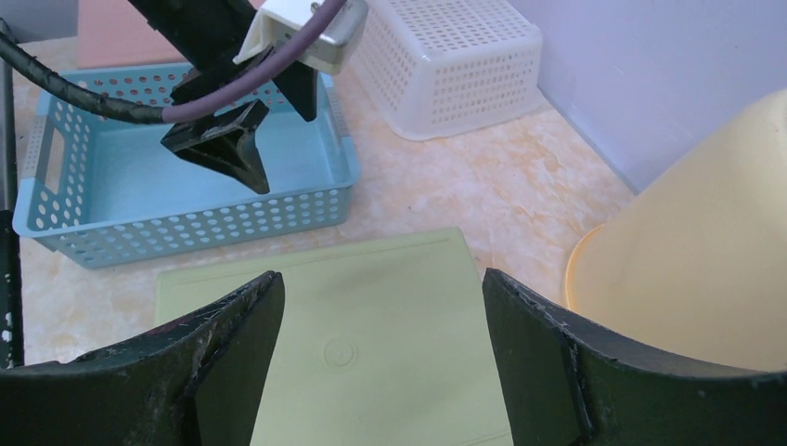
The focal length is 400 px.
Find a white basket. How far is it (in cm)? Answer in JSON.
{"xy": [444, 62], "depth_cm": 49.8}
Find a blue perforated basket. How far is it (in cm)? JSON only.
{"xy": [119, 204], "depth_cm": 43.9}
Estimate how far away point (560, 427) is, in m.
0.09
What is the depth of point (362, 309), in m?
0.33
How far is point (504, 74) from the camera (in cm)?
54.9
